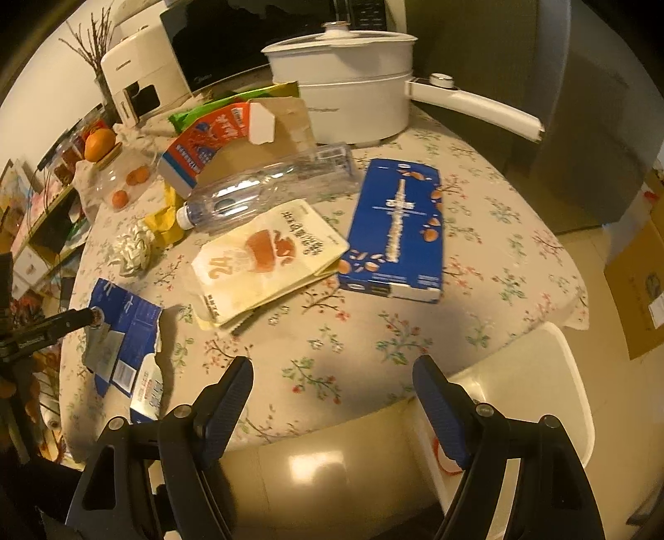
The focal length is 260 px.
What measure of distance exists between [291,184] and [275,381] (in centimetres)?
21.0

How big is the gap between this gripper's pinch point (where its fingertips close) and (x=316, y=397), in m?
0.082

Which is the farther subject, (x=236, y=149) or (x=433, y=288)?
(x=236, y=149)

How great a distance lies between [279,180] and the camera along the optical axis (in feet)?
0.869

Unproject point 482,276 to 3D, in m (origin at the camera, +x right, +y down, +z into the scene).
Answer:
(0.149, -0.016, 0.223)

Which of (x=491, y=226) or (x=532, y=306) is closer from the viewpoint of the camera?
(x=532, y=306)

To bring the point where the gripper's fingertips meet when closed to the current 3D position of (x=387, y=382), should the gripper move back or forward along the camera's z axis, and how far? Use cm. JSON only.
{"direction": "forward", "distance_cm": 6.3}

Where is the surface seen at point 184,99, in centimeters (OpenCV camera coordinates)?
(-39.6, -51.3, 45.0)

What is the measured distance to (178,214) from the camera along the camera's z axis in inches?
10.77

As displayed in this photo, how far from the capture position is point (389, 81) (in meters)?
0.250

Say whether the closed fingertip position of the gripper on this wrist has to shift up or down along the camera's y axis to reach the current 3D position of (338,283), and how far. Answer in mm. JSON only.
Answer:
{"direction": "up", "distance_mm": 44}

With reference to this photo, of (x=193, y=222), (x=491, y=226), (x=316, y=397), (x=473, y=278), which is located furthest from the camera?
(x=193, y=222)

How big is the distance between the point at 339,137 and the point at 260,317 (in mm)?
281

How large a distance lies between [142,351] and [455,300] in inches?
13.45

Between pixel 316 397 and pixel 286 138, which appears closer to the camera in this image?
pixel 316 397

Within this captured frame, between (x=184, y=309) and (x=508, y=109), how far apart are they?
19.50 inches

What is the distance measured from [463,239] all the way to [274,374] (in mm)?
233

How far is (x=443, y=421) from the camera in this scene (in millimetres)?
76

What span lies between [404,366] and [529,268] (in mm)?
181

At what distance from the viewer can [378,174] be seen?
273 mm

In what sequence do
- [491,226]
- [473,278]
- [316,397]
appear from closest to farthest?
[316,397] < [473,278] < [491,226]

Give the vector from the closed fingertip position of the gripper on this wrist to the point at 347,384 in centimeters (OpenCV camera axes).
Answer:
(1.0, 3.7, 6.6)

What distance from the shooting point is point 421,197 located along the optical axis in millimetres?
248

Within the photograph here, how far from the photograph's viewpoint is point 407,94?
0.283m

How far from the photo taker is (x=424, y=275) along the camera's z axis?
0.668 feet

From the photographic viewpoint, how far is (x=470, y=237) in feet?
0.810

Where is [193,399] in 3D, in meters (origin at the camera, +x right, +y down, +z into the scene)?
(-0.134, 0.102, 0.203)
